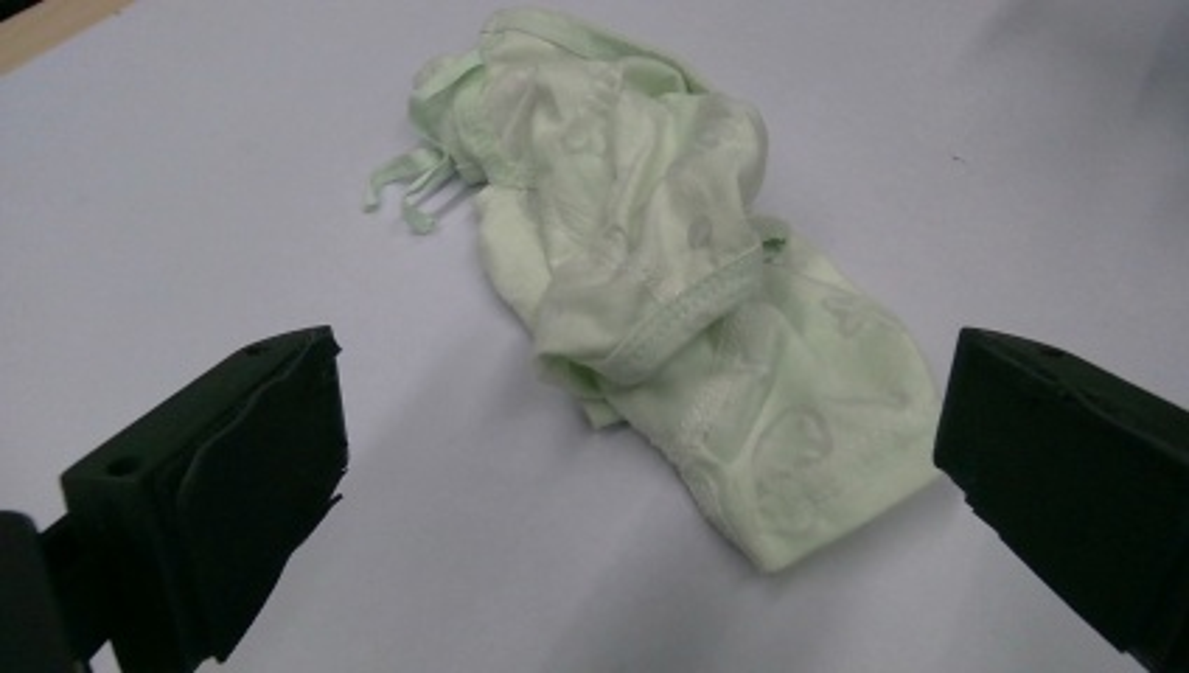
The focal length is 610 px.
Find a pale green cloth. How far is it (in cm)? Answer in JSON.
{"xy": [696, 371], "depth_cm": 16.2}
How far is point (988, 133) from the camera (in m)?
0.22
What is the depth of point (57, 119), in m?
0.26
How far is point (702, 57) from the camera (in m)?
0.25
